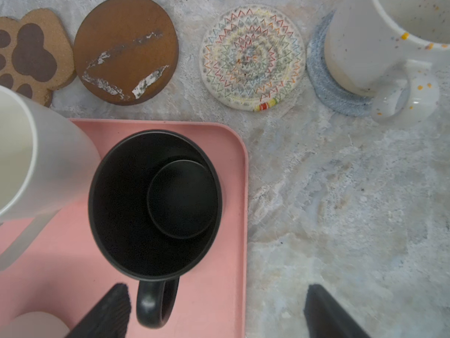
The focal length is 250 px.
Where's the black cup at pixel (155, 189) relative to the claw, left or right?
left
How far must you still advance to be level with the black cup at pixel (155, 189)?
approx. 0.138 m
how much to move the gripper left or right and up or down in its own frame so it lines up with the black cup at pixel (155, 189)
0.064 m left and 0.047 m down
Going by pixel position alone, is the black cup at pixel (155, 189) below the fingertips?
no
